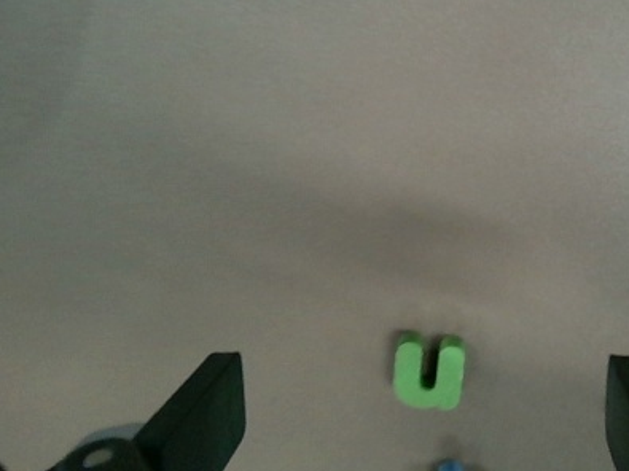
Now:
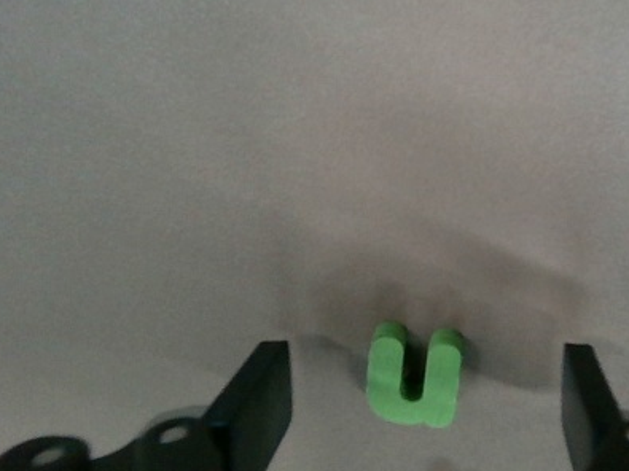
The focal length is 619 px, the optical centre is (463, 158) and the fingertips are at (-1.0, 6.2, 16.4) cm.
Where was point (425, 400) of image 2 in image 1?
[437, 389]
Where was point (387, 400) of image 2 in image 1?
[409, 389]
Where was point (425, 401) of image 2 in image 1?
[437, 390]
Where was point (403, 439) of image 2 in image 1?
[421, 420]
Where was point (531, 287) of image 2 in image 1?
[513, 303]
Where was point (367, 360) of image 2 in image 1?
[394, 359]
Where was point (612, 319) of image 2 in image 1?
[574, 325]
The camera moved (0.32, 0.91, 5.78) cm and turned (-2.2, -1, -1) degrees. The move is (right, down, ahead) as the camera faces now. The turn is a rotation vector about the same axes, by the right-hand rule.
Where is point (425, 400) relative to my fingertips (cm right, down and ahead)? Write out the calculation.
Same point in image 1: (437, 389)
Lens distortion: small
Without the rotation = (437, 389) rotated by (2.2, 1, 1) degrees = (444, 362)
Parallax in y = 362 − 400 = -38 px
Pixels from centre = 362 − 158 = 204 px
Depth = (focal length × move down − pixels from centre × move ahead) / parallax = (619 × 0.91 − 204 × 5.78) / (-38) = (563.29 − 1179.12) / (-38) = -615.83 / (-38) = 16.2 cm
Right of the camera = (x − centre x) × depth / focal length = (425 − 463) × 16.2 / 619 = -1.0 cm
Down from the camera = (y − centre y) × depth / focal length = (400 − 158) × 16.2 / 619 = 6.3 cm
Offset = (right, down, depth) − fingertips = (-1.0, 6.3, 16.2) − (-1.0, 6.2, 16.4) = (0.0, 0.1, -0.2) cm
Between the fingers? yes
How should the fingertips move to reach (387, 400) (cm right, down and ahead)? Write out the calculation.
Same point in image 1: (409, 389)
Lens distortion: small
Without the rotation = (409, 389) rotated by (2.2, 1, 1) degrees = (417, 361)
Parallax in y = 361 − 400 = -39 px
Pixels from centre = 361 − 158 = 203 px
Depth = (focal length × move down − pixels from centre × move ahead) / parallax = (619 × 0.91 − 203 × 5.78) / (-39) = (563.29 − 1173.34) / (-39) = -610.05 / (-39) = 15.6 cm
Right of the camera = (x − centre x) × depth / focal length = (387 − 463) × 15.6 / 619 = -1.9 cm
Down from the camera = (y − centre y) × depth / focal length = (400 − 158) × 15.6 / 619 = 6.1 cm
Offset = (right, down, depth) − fingertips = (-1.9, 6.1, 15.6) − (-1.0, 6.2, 16.4) = (-0.9, -0.1, -0.8) cm
Between the fingers? yes
